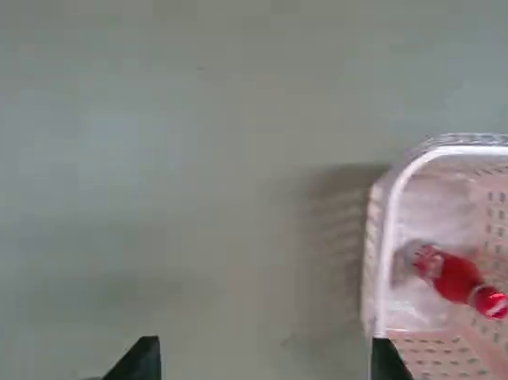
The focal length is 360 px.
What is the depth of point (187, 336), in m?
0.527
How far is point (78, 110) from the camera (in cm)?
47.1
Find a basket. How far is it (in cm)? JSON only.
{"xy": [378, 267], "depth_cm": 34.2}
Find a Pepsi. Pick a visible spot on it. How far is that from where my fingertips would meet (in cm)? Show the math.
Where the fingertips would meet: at (268, 342), depth ≈ 15.6 cm
Pepsi: at (457, 280), depth ≈ 36.9 cm
Ahead = object depth - fingertip depth = 36.9 - 15.6 = 21.3 cm
Right of the fingertips ≈ 18.5 cm
Down from the fingertips ≈ 0.6 cm
Distance = √(ahead² + right² + down²) = √(21.3² + 18.5² + 0.6²) = 28.2 cm
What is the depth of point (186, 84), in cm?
46.6
